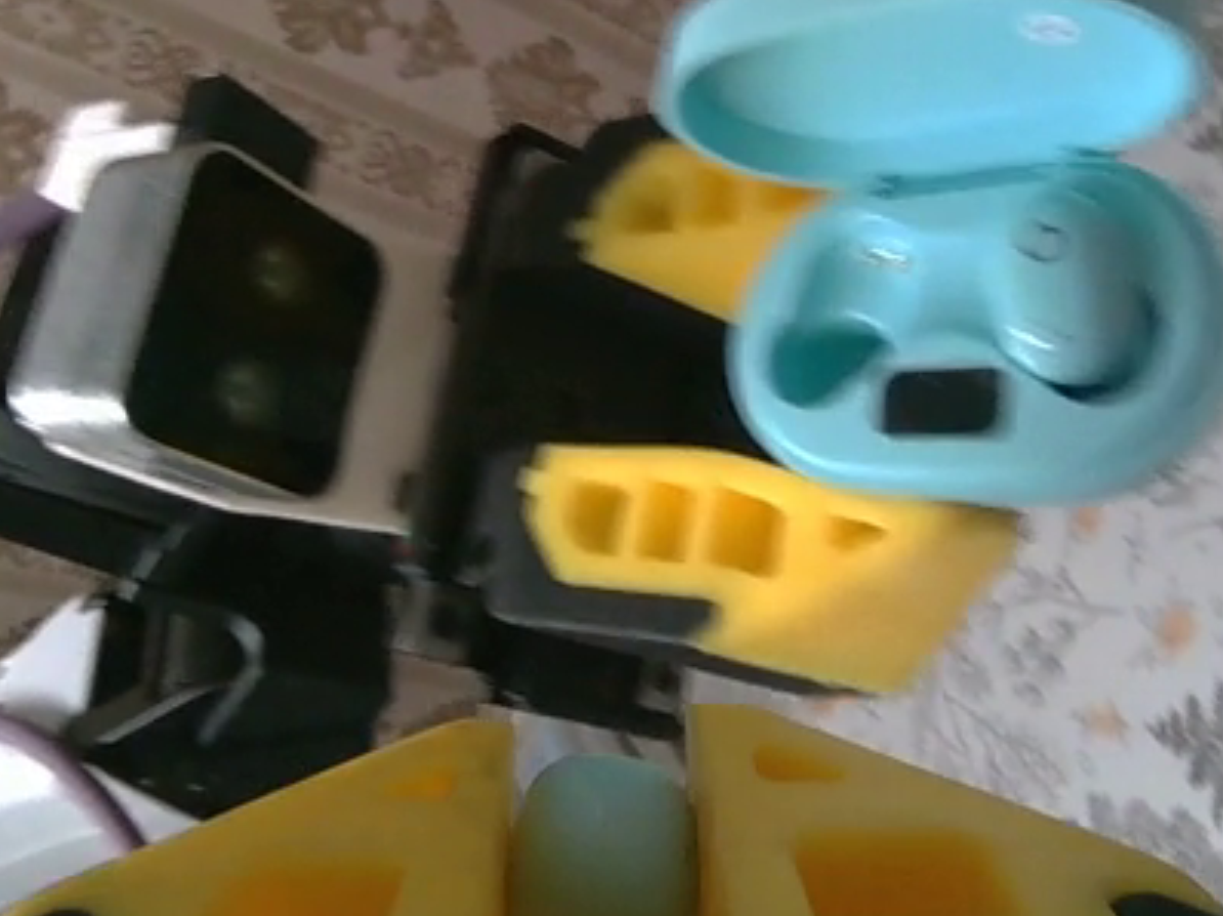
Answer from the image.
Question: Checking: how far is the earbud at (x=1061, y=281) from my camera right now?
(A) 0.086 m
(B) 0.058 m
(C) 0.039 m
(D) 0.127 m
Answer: D

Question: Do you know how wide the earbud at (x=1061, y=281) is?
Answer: 0.015 m

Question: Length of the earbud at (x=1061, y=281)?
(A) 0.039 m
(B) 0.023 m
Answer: B

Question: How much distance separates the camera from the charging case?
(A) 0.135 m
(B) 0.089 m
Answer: A

